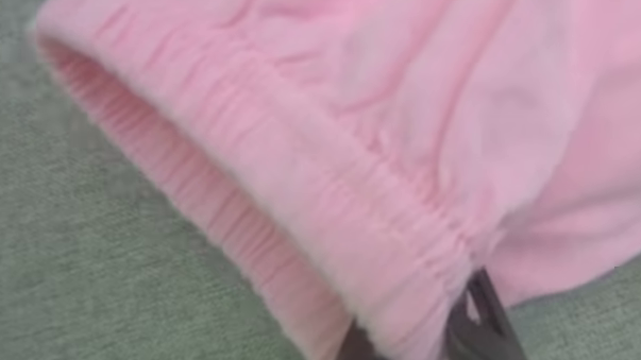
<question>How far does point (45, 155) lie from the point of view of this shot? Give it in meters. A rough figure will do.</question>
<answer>The camera is 0.13 m from point (45, 155).</answer>
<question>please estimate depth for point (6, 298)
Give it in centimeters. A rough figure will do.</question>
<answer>It's roughly 12 cm from the lens.</answer>
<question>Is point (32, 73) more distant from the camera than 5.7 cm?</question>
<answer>yes</answer>
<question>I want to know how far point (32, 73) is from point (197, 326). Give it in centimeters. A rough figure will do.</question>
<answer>Straight line: 8 cm.</answer>
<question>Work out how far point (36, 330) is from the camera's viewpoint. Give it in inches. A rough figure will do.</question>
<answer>5 in, roughly.</answer>
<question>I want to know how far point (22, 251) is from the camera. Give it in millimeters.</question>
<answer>Point (22, 251) sits about 124 mm away.</answer>
